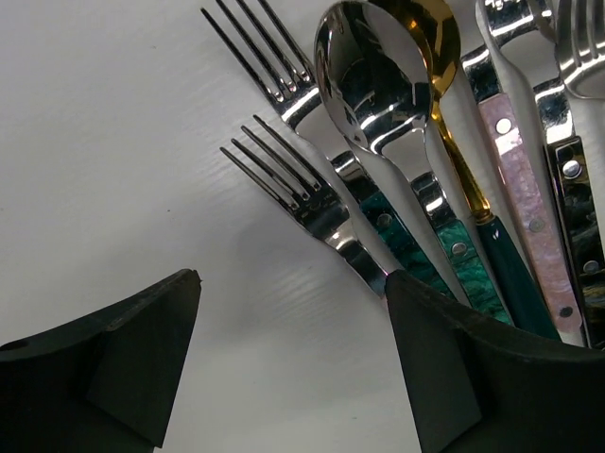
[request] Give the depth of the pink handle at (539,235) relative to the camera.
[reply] Estimated at 15.8 centimeters.
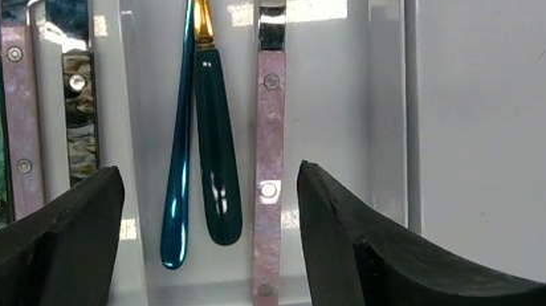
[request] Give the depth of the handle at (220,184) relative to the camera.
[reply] Estimated at 21.7 centimeters.
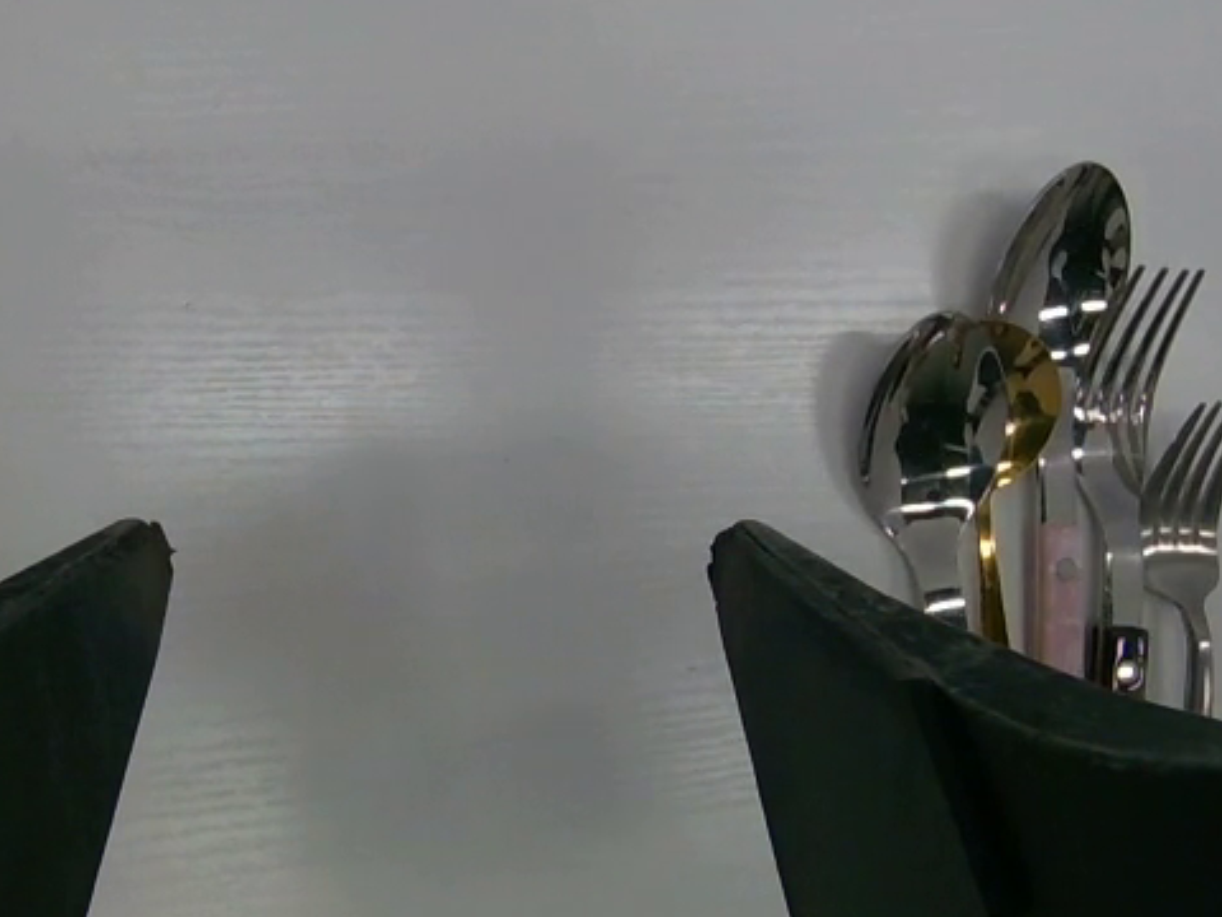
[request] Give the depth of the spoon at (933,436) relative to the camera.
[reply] Estimated at 25.3 centimeters.
